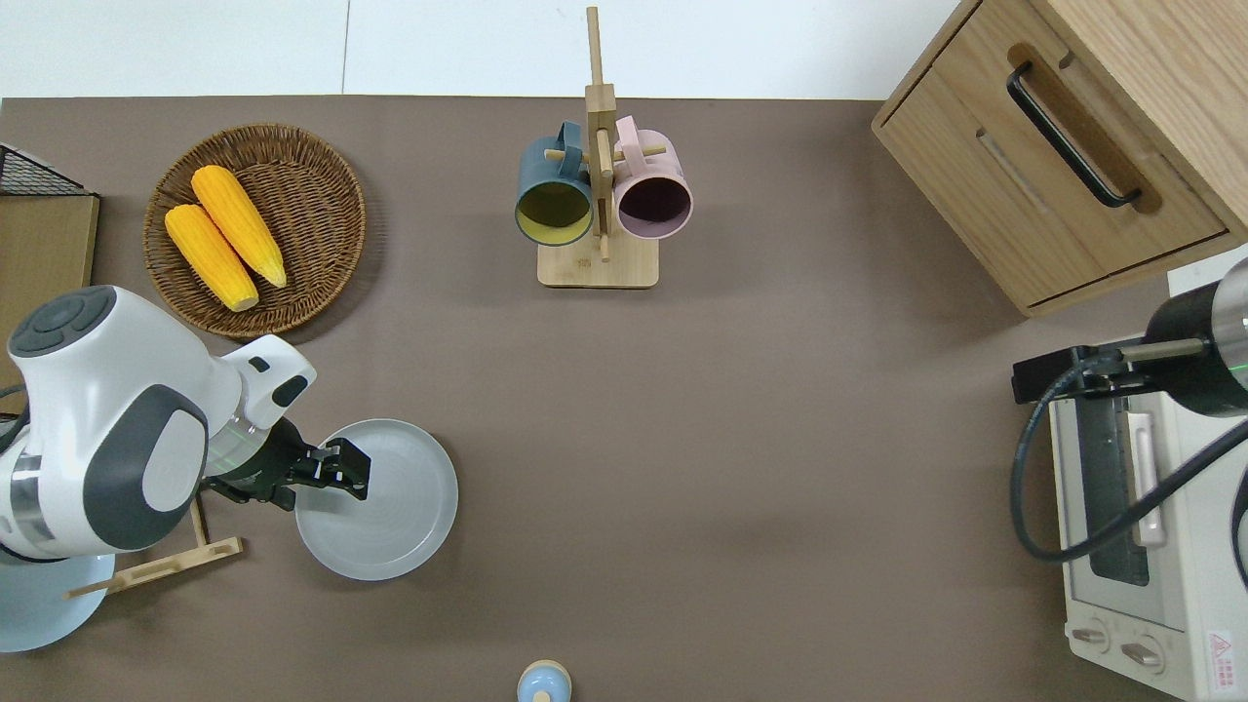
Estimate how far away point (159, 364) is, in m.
0.47
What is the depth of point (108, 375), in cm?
44.3
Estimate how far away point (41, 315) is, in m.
0.45
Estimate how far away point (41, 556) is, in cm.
44.4
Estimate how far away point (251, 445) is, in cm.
56.9
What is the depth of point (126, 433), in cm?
43.8
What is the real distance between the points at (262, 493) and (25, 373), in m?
0.28
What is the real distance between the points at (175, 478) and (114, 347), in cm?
9.6
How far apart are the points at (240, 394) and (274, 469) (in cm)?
9.2
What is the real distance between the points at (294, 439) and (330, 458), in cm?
4.0
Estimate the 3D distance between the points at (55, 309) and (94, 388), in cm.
6.5
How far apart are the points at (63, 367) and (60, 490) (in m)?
0.08
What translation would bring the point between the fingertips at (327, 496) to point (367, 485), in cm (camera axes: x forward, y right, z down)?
-1.1, 4.8, -1.5
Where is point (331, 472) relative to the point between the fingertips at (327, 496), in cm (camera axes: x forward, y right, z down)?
-5.7, 3.0, -3.7
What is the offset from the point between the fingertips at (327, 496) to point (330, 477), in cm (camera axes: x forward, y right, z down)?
-6.1, 3.0, -3.3
